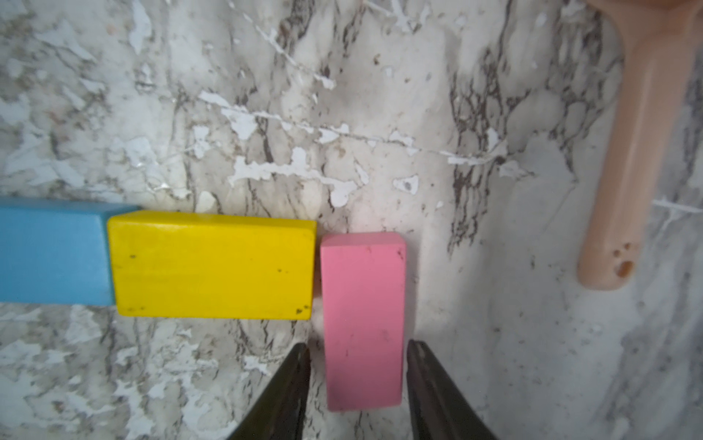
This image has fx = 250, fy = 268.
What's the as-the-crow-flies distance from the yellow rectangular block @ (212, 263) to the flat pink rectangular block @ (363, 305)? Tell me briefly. approx 5.0 centimetres
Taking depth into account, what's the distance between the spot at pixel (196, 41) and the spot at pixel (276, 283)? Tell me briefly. ~7.6 centimetres
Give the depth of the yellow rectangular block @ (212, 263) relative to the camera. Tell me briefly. 7.6 centimetres from the camera.
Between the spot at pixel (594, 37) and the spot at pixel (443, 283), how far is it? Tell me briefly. Straight line: 10.1 centimetres.
